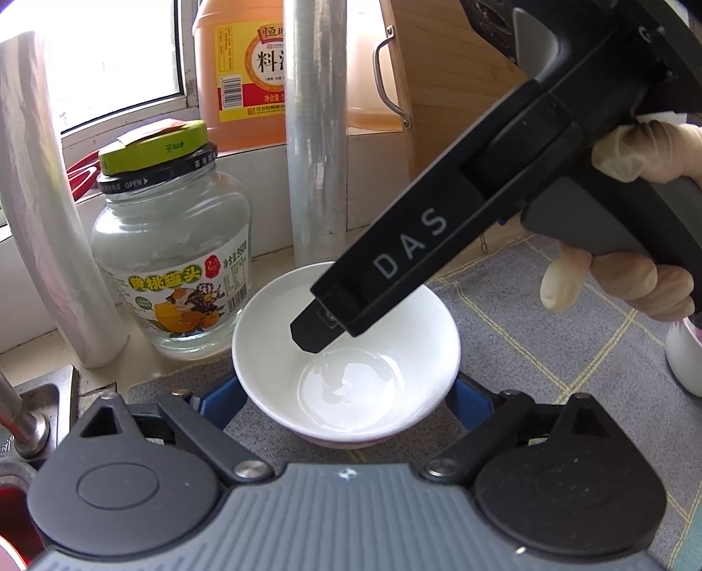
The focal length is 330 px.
Along the optical axis, what's the offset from pixel (193, 383) to pixel (116, 74)? Answer in inches.

2.1 inches

Camera distance of pixel (256, 127)? Answer in inches.

10.2 inches

Based on this photo, what's the distance between pixel (256, 127) and pixel (499, 329)? Answer in inches.

10.6 inches

What distance separates pixel (557, 337) from the camera? Answer in inches.

8.9 inches

What's the depth of pixel (361, 367) in this frame? Answer in inches.

6.8 inches

If I'm looking through this camera, how far away is pixel (335, 22)? Answer in inches.

6.7 inches

Estimate how far from the lens pixel (499, 329) is. Answer in inches.

9.3 inches

